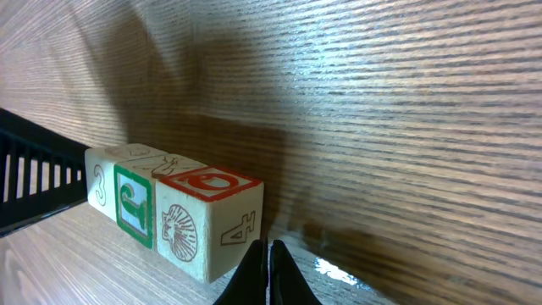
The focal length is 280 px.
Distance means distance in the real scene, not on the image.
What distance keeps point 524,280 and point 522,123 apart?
39 mm

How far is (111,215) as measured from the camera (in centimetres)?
12.4

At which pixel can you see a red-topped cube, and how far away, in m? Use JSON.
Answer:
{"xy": [207, 222], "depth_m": 0.085}

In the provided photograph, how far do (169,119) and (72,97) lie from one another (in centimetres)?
12.4

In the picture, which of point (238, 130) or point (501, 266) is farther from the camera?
point (238, 130)

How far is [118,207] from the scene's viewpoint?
11.8 centimetres

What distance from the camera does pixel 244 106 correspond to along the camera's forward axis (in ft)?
0.36

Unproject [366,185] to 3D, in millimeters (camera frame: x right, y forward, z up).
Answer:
(31, 87, -11)

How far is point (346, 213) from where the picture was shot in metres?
0.09

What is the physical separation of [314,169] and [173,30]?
0.310ft

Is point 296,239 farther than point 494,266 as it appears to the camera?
Yes

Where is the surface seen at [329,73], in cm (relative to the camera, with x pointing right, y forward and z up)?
(1.9, 8.8, 2.5)

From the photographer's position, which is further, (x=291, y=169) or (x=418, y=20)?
(x=291, y=169)

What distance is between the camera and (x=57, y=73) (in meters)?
0.22

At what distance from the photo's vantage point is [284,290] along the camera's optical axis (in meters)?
0.06

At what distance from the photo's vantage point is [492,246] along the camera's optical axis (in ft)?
0.23

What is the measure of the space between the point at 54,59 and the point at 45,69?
2.6 centimetres

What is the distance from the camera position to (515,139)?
64 mm
